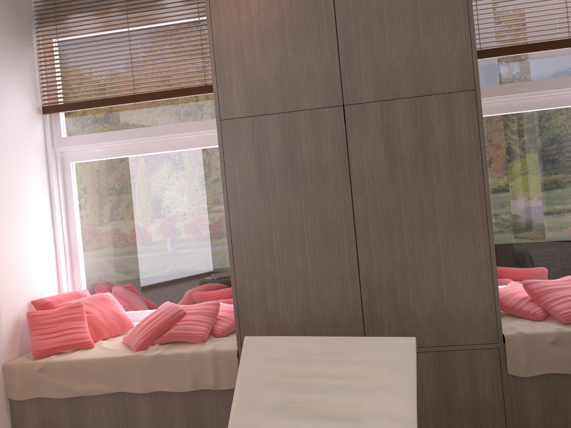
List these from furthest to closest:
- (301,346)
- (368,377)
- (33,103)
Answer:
(33,103) > (301,346) > (368,377)

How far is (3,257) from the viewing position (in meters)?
2.99

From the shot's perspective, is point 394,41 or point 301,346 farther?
point 394,41

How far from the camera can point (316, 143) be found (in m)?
2.66

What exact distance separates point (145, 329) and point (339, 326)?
117 centimetres

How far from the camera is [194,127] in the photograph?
11.2 feet

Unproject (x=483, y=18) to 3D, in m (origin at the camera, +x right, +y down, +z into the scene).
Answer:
(1.24, -1.22, 3.09)

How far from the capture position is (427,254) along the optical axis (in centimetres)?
260

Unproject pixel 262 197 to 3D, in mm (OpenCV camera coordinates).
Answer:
(-127, -93, 2706)

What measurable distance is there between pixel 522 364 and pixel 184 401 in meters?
1.81

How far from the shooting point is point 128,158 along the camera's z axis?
11.7 feet

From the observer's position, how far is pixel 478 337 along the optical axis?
8.43 ft

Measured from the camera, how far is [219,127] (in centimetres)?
273

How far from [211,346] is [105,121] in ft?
5.92

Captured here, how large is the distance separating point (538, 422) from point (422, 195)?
1305 millimetres

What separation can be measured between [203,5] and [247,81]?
3.41ft

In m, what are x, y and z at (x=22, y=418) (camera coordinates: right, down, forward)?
(-1.55, 1.21, 2.92)

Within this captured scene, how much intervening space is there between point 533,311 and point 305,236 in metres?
1.33

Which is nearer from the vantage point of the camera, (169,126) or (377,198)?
(377,198)

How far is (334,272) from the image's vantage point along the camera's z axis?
8.73 feet

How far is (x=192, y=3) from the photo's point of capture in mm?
3359

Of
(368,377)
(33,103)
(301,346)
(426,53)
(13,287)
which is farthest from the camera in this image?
(33,103)

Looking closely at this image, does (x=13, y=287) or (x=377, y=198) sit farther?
(x=13, y=287)
